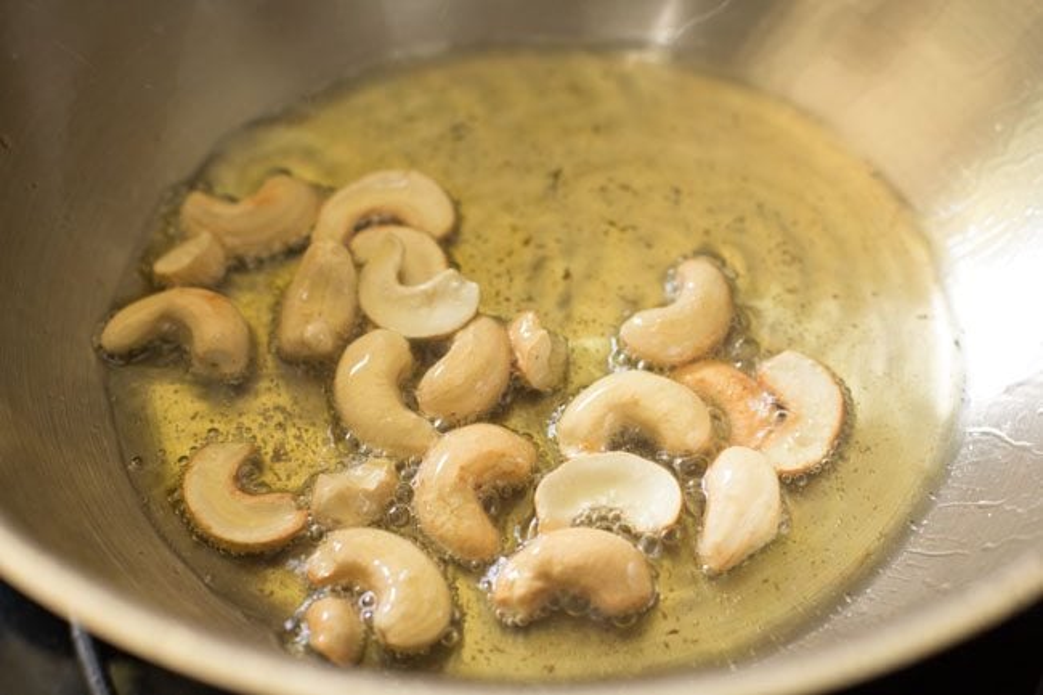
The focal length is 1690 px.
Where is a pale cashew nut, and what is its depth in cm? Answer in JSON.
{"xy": [573, 575], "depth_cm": 26.9}
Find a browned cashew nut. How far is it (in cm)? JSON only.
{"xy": [188, 328], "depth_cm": 30.3}
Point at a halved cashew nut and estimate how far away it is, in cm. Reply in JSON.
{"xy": [634, 414], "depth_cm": 29.1}
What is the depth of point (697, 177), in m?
0.343
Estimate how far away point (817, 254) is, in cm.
33.0
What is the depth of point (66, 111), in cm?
32.2
